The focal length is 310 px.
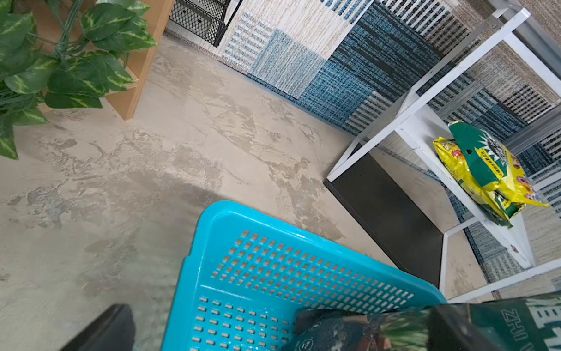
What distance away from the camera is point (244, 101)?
0.59m

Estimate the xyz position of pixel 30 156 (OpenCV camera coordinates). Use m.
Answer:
(-0.259, -0.020, 0.326)

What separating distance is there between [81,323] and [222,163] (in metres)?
0.25

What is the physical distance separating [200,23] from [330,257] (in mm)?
379

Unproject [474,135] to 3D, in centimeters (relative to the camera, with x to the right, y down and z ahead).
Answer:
(30.6, -6.1, 48.2)

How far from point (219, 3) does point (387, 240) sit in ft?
1.69

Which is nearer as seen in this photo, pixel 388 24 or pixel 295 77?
pixel 388 24

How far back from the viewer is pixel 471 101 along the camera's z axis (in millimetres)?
756

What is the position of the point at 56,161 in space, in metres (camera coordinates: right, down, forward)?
(-0.241, -0.016, 0.337)

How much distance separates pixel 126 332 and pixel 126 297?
0.25m

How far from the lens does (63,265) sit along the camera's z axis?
295 millimetres

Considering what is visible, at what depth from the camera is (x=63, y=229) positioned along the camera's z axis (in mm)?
309

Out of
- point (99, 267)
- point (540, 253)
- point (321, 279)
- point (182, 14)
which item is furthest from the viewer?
point (540, 253)

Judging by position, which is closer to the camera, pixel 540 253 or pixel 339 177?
pixel 339 177

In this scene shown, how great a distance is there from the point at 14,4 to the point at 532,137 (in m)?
1.04

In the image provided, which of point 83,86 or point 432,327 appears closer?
point 432,327

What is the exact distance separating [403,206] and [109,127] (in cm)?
58.8

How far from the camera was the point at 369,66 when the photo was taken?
2.138ft

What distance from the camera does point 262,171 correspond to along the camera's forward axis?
1.681 ft

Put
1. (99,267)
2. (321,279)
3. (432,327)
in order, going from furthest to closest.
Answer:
(321,279), (99,267), (432,327)

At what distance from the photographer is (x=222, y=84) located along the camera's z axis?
581 millimetres

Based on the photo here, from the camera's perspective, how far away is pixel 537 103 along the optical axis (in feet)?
2.53

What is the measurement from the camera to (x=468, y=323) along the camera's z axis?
88 millimetres
